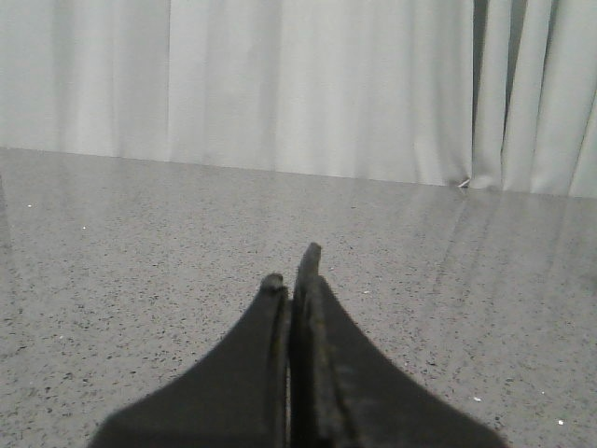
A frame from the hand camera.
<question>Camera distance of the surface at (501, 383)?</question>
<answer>28 centimeters.</answer>
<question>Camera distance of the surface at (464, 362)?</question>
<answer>30 centimeters.</answer>
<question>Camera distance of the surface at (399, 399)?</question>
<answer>6 centimeters.</answer>
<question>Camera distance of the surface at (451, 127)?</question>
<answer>77 centimeters.</answer>
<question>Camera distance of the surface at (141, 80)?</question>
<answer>75 centimeters.</answer>
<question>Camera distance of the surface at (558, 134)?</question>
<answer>78 centimeters.</answer>
